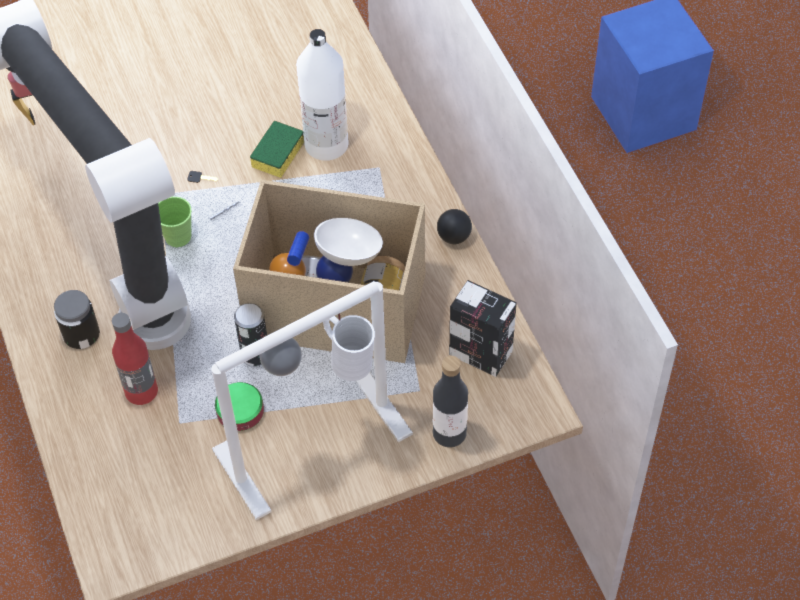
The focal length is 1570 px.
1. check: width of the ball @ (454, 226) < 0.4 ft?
Yes
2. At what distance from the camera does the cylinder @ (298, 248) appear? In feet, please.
The depth of the cylinder @ (298, 248) is 9.1 ft.
